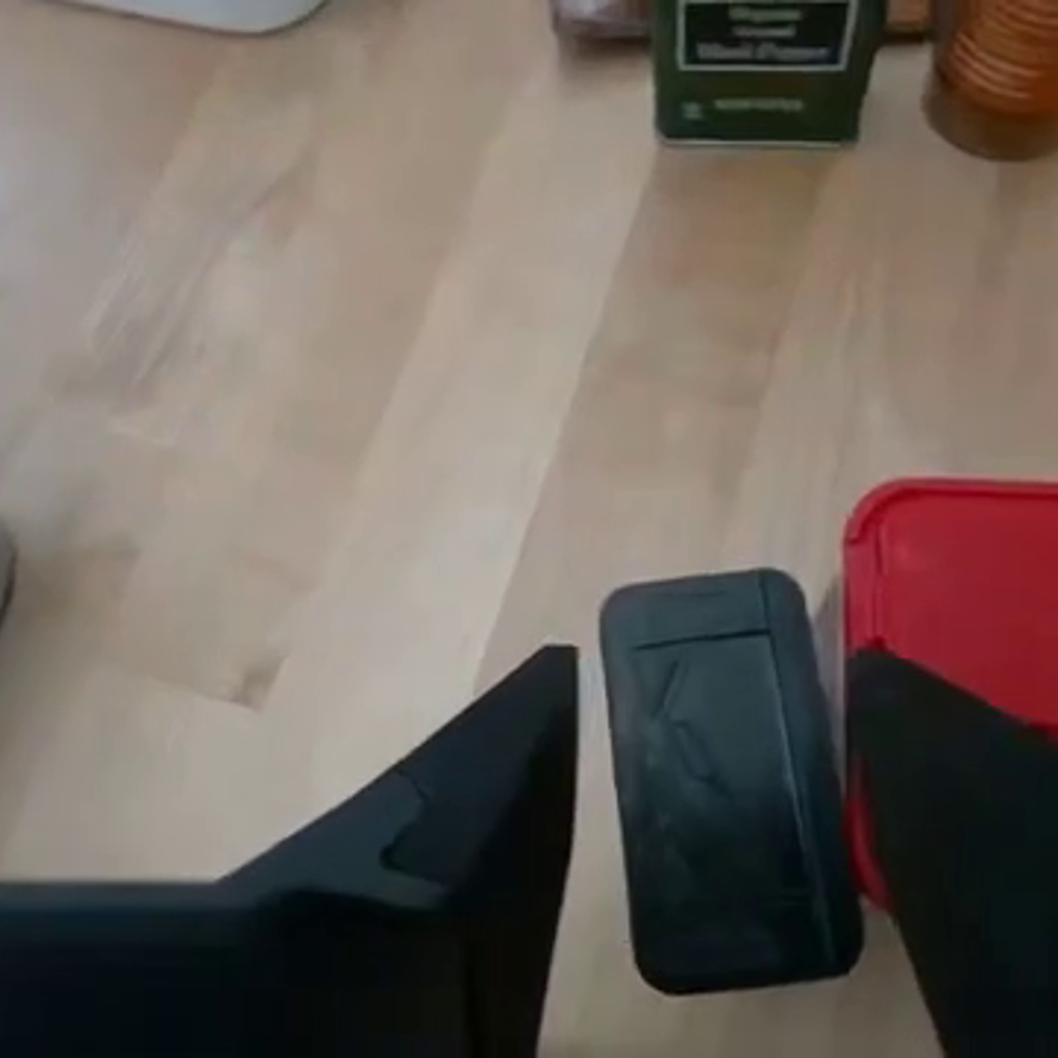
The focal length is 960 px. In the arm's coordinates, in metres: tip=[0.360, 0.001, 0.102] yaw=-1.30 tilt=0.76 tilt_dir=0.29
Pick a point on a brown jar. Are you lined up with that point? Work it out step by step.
Brown jar: at (1021, 57)
Where the gripper would land if it went straight down: (698, 746)
Gap right in the image ≈ 0.089 m
Gap up in the image ≈ 0.178 m
Image right, in the arm's axes = (cos(yaw), sin(yaw)) = (cos(-1.30), sin(-1.30)) = (0.267, -0.964)
Image up, in the arm's axes = (-sin(yaw), cos(yaw)) = (0.964, 0.267)
Move = gap right × image right + gap up × image up = 0.089 × (0.267, -0.964) + 0.178 × (0.964, 0.267) = (0.195, -0.038) m
Goal = tip + move = (0.360, 0.001) + (0.195, -0.038) = (0.555, -0.037) m
Distance to move = √(0.195² + (-0.038)²) = 0.199 m
Lined up (within 0.02 m)? 0.199 ≥ 0.02, so no
